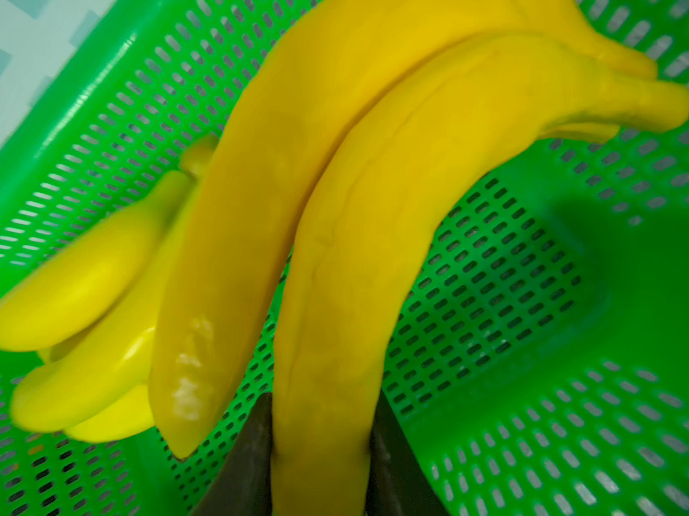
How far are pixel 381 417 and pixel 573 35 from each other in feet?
0.381

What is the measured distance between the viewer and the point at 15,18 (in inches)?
7.06

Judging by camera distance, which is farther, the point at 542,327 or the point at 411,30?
the point at 542,327

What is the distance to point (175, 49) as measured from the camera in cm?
14.9

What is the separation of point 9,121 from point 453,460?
39.9 centimetres

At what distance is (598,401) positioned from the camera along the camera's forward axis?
0.475 ft

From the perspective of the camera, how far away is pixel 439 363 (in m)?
0.165

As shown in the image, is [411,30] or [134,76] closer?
[411,30]

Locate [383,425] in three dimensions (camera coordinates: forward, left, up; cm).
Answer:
(7.7, -0.9, -4.0)

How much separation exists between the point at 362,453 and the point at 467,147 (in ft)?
0.222

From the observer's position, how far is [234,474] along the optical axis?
2.42 inches

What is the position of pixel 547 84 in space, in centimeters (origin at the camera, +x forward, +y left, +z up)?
(6.7, -4.4, 3.6)

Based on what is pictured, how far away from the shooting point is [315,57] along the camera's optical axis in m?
0.063

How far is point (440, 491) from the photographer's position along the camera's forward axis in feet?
0.510

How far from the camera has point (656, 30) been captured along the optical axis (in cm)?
10.5

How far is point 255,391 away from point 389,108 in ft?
0.594

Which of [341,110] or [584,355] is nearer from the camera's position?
[341,110]
